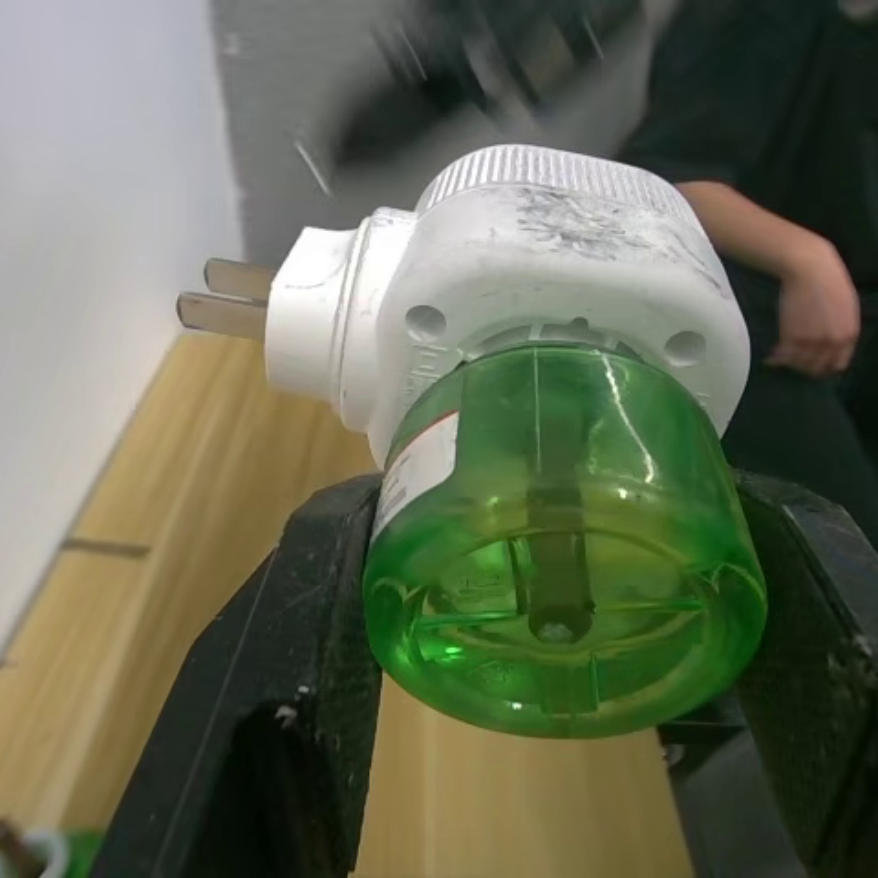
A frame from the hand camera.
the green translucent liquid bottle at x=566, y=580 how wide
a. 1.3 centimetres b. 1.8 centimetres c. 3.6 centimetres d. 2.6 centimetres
c. 3.6 centimetres

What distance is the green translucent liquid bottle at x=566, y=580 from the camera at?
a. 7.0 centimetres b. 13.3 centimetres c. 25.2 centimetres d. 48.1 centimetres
a. 7.0 centimetres

